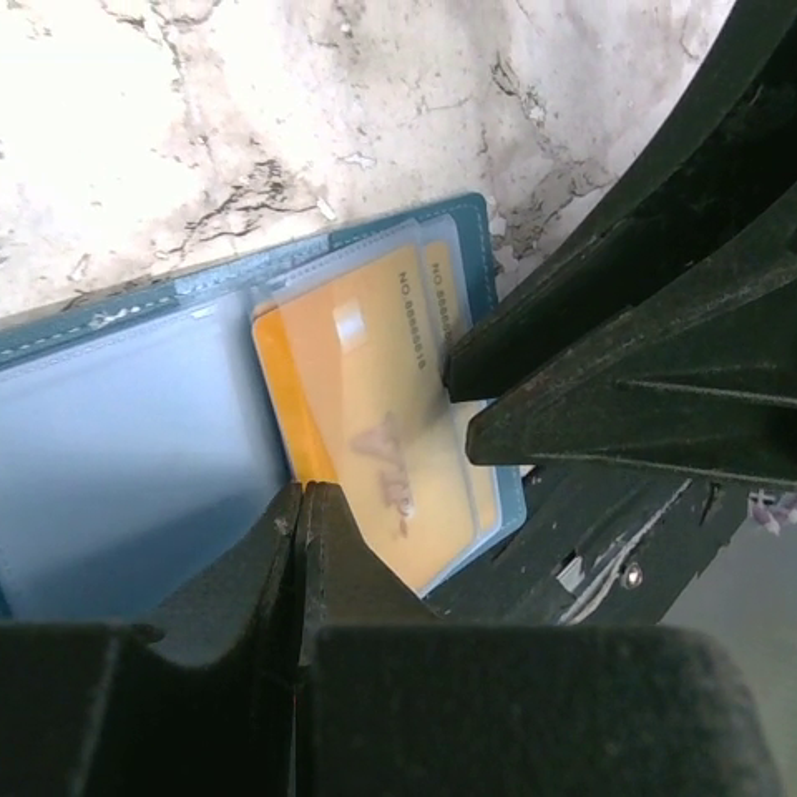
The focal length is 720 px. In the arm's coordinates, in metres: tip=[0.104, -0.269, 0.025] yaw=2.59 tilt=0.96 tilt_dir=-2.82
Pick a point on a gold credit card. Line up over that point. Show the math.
Gold credit card: pixel (371, 427)
Where the gripper would land: (251, 478)
Gap right in the image ≈ 0.027 m
Gap up in the image ≈ 0.010 m
Image right, in the arm's axes = (cos(yaw), sin(yaw)) = (cos(2.59), sin(2.59)) = (-0.852, 0.524)
Image up, in the arm's axes = (-sin(yaw), cos(yaw)) = (-0.524, -0.852)
Move = gap right × image right + gap up × image up = 0.027 × (-0.852, 0.524) + 0.010 × (-0.524, -0.852) = (-0.028, 0.006) m
Goal = tip + move = (0.104, -0.269) + (-0.028, 0.006) = (0.076, -0.263) m
Distance to move = √((-0.028)² + 0.006²) = 0.029 m
Already lined up (within 0.02 m)? 0.029 ≥ 0.02, so no
